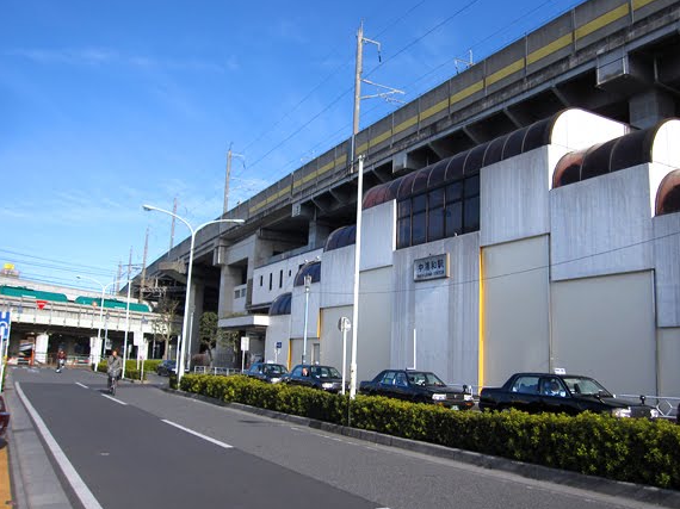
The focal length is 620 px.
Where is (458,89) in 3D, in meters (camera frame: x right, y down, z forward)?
(6.90, -9.57, 35.85)

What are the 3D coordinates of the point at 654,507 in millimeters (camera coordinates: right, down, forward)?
(4082, 3282, 8096)

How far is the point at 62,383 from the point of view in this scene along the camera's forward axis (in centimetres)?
3326

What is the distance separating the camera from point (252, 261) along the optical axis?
61782mm

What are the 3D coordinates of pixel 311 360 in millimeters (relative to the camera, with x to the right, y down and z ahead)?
(-1711, 6479, 37908)

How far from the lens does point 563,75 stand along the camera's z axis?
28.0 metres

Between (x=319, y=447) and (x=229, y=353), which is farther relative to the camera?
(x=229, y=353)

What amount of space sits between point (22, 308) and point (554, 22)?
5892cm

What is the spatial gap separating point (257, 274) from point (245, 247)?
651cm

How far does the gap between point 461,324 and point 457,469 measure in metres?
14.5

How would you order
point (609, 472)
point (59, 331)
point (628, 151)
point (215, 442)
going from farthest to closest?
point (59, 331), point (628, 151), point (215, 442), point (609, 472)

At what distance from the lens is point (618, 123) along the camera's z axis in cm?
2563

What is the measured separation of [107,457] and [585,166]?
18.0 metres

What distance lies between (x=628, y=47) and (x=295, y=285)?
980 inches

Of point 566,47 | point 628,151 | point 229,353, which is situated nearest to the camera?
point 628,151

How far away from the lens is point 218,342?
5980 cm

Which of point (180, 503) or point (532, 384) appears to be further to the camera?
point (532, 384)

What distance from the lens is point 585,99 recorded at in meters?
29.0

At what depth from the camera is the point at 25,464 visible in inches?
378

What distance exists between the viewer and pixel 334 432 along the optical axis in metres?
15.9

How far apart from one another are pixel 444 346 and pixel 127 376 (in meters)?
26.1

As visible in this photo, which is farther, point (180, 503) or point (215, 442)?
point (215, 442)

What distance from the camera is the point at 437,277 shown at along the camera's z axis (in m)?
26.4
